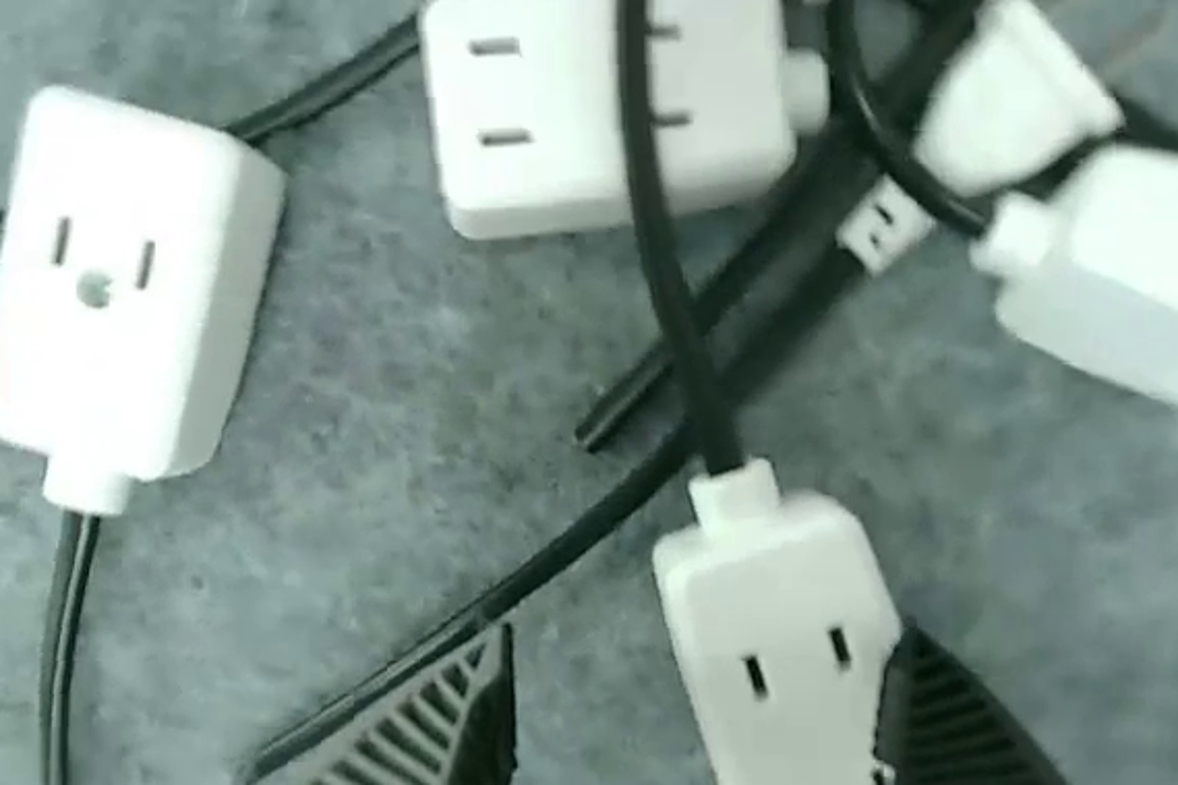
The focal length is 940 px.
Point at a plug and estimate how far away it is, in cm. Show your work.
Position in the image: (143, 214)
Edge pixels: (72, 508), (164, 117)
Size in the image = sqrt((164 - 72)^2 + (508 - 117)^2) = 402 px
Actual size ≈ 4.9 cm
Depth = focal length * actual size / size in the image = 940 * 4.9 / 402 = 11.5 cm
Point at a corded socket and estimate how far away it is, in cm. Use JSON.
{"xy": [520, 69], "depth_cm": 10.8}
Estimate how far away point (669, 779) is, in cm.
13.4
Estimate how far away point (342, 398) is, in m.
0.12
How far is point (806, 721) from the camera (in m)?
0.11
